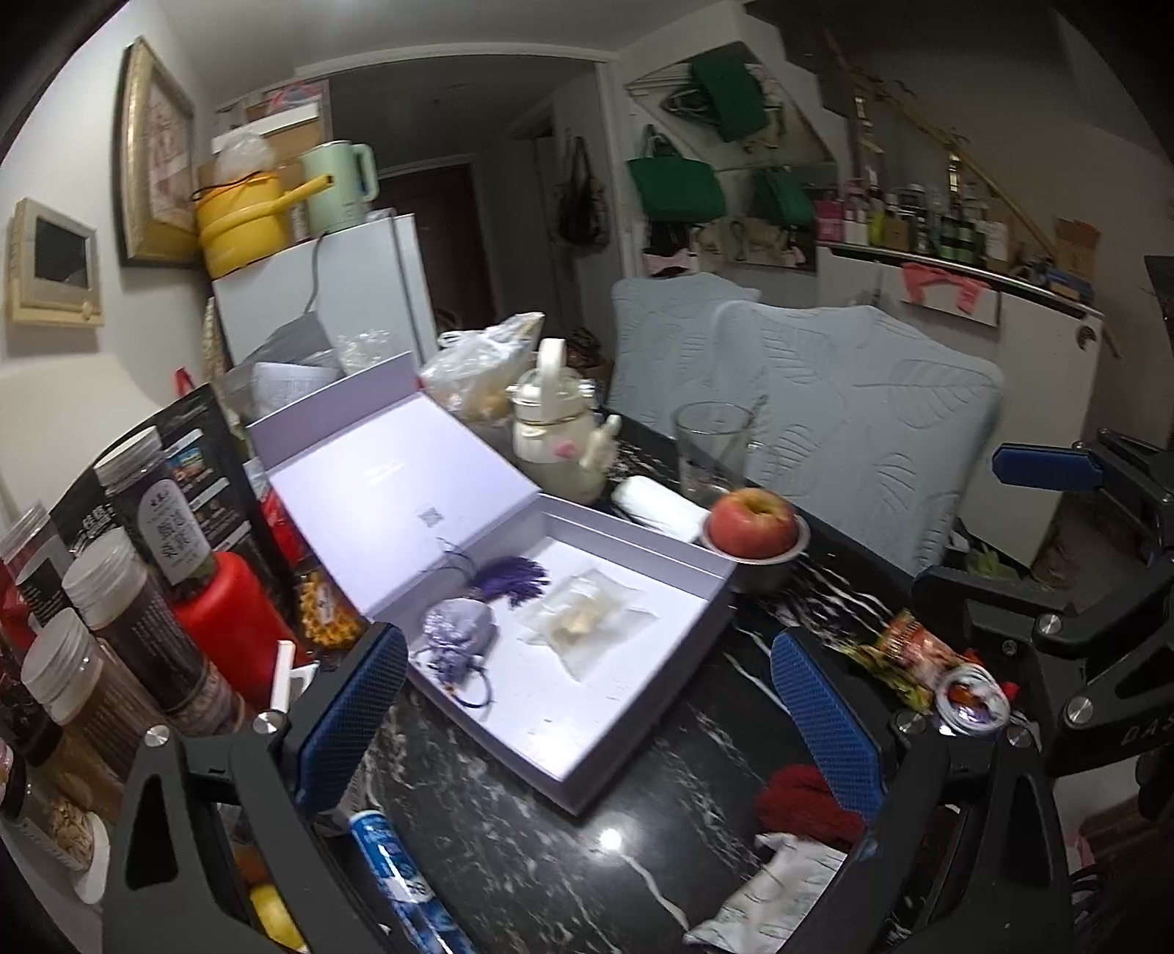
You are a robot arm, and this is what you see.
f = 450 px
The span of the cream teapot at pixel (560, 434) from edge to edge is 11.2 cm.
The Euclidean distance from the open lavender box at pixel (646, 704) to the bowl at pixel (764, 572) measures 15.5 cm.
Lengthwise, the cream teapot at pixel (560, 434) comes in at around 15.8 cm.
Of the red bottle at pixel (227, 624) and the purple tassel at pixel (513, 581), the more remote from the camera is the purple tassel.
